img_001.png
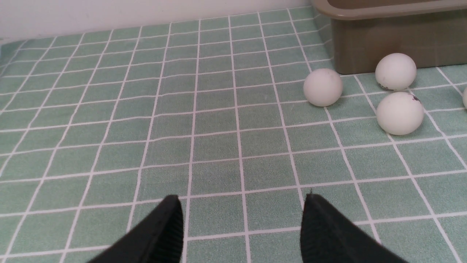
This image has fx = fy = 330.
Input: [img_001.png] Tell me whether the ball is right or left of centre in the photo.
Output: right
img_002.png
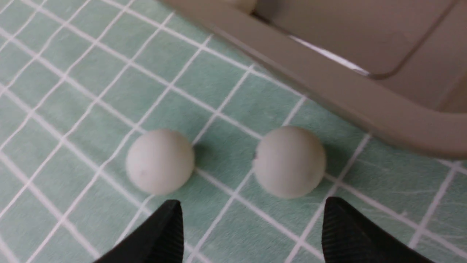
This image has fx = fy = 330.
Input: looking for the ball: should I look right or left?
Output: left
